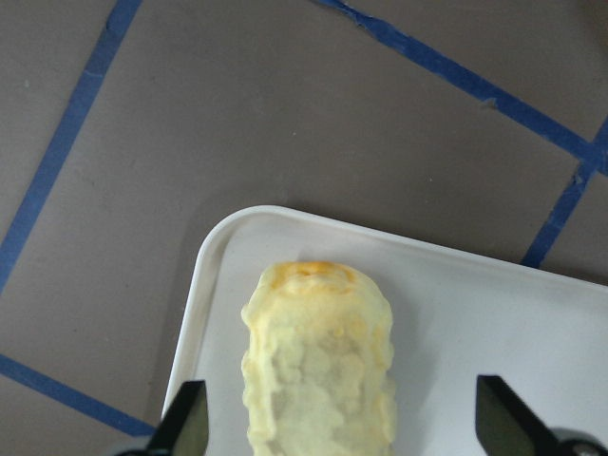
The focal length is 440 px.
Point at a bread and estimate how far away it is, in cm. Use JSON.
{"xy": [319, 394], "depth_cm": 18.5}
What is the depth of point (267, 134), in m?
0.21
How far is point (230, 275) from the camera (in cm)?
22.0
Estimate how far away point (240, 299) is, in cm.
22.2
